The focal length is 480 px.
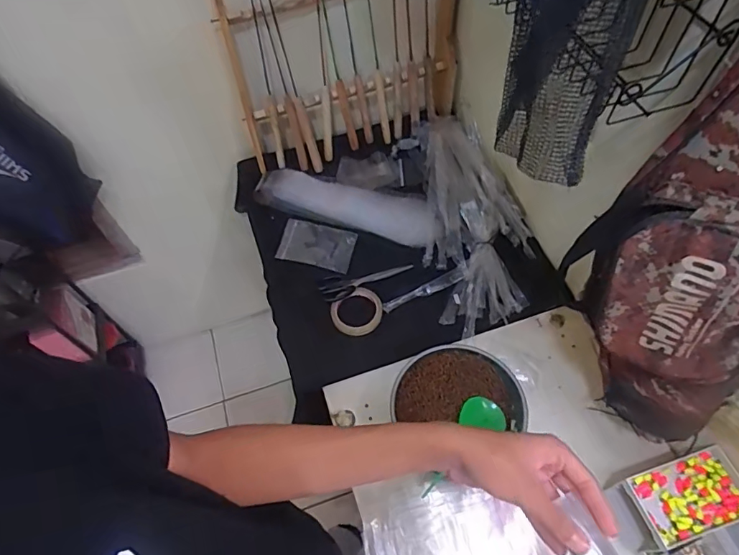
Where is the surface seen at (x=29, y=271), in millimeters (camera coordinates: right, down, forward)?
(-875, -16, 1221)

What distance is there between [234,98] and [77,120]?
13.94 inches

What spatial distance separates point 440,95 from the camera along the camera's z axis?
3.698ft

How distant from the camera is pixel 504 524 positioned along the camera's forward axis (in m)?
0.678

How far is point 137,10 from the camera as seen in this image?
822 millimetres

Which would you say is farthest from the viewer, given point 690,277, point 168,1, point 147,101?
point 147,101

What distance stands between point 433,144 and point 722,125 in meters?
0.722

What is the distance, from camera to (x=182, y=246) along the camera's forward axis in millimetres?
1321

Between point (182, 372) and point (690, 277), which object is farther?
point (182, 372)

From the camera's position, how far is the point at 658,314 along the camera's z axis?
0.496 meters

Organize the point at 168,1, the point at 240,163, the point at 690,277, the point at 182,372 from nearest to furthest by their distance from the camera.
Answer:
the point at 690,277
the point at 168,1
the point at 240,163
the point at 182,372

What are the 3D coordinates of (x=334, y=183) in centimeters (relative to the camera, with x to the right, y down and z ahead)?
(-7.7, -20.5, 105.3)

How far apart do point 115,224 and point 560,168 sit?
109.7 centimetres

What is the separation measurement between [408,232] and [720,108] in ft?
2.088

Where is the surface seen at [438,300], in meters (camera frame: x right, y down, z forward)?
(0.128, 0.043, 0.896)

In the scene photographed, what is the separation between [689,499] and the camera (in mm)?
644

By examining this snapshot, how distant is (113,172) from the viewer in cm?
112.4

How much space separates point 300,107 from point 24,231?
717 millimetres

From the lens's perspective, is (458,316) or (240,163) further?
(240,163)

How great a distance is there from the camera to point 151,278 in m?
1.370

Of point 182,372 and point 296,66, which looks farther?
point 182,372

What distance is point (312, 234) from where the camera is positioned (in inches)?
38.64

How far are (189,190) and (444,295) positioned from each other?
27.84 inches
